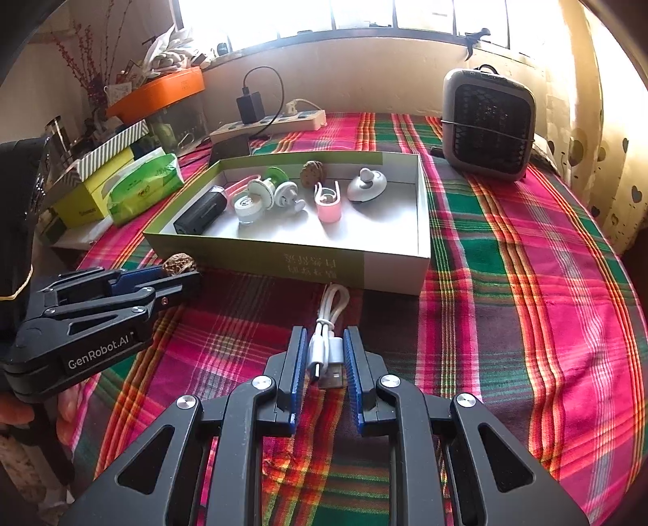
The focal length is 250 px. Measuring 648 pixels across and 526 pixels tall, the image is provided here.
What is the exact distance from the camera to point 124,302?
0.095 m

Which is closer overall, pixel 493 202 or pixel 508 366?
pixel 508 366

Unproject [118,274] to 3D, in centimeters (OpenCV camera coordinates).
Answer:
(-14.4, 0.2, 13.3)

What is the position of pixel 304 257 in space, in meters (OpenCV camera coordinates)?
(-0.011, -0.009, 0.150)

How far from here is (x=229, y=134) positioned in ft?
1.470

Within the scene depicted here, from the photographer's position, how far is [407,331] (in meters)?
0.139

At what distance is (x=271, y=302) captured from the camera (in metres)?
0.167

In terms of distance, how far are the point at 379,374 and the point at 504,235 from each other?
18.1cm

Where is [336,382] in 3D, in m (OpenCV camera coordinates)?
(0.007, 0.052, 0.110)

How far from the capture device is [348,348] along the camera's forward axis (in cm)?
10.2

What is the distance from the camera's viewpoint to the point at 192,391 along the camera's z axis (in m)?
0.128

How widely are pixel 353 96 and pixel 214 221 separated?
1.553 ft

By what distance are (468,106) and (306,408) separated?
0.316 meters

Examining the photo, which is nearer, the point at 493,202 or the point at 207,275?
the point at 207,275

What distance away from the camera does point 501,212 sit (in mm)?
201

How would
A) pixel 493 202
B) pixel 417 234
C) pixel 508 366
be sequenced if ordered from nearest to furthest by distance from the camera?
pixel 508 366
pixel 417 234
pixel 493 202

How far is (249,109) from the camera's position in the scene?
1.380ft

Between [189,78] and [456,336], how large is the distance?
27.99 inches

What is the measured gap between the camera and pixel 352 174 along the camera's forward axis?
9.86 inches

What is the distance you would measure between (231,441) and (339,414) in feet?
0.246

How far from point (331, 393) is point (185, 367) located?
0.097m

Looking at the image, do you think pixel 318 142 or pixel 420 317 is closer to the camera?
pixel 420 317

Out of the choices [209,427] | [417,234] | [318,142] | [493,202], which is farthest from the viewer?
[318,142]
